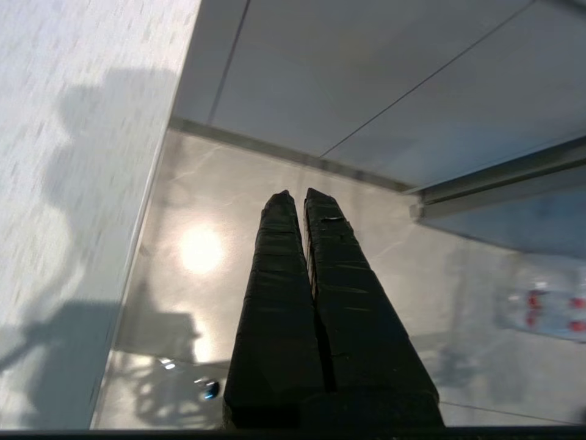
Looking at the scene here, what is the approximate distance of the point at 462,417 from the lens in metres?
1.26

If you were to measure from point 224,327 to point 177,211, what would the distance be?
33.8cm

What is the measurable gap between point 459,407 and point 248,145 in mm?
1036

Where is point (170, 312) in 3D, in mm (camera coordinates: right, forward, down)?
(-326, 1015, 243)

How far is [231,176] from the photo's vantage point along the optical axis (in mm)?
1119

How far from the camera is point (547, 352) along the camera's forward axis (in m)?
1.40

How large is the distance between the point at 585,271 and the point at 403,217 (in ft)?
1.85

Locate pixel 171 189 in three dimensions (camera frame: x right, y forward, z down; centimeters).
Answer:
(-33.5, 105.7, -8.4)

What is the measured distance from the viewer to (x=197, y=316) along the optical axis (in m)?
1.04

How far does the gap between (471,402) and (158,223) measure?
110.5cm

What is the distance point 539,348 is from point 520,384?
0.14 metres

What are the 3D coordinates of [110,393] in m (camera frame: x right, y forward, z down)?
(-0.454, 0.940, 0.431)

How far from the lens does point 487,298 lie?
4.399 feet

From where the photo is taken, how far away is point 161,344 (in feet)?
3.27

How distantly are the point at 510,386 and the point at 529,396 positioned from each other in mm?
85

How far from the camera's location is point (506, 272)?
1376 mm

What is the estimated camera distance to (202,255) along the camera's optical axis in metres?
1.06

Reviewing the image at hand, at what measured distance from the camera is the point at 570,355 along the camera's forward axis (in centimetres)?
142.6

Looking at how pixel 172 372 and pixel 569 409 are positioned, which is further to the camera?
pixel 569 409
